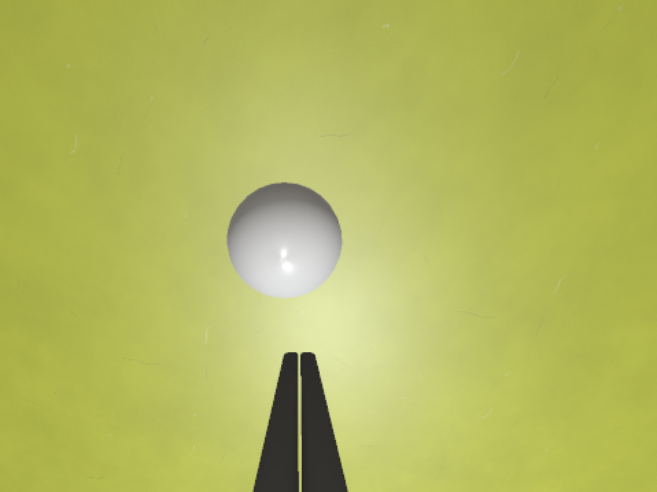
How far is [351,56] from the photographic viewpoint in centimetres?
20.8

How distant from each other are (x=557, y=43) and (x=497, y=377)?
232 millimetres

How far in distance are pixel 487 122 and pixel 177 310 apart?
24.2 cm

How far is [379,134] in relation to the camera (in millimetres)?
221

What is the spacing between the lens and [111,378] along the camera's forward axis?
25.4 centimetres

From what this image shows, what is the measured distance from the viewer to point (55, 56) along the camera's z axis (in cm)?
19.0

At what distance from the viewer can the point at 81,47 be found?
191mm

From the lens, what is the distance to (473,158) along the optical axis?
9.11 inches

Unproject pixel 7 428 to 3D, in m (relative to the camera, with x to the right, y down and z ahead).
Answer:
(-0.284, 0.162, 0.259)

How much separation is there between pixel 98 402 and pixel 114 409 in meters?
0.015

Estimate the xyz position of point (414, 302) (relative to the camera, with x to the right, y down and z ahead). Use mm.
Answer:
(62, 44, 258)

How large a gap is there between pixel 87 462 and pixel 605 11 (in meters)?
0.500

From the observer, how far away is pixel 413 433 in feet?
0.976

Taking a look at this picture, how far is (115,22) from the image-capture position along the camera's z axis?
0.190 m

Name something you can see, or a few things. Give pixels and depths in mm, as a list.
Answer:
- ball (284, 240): 167 mm
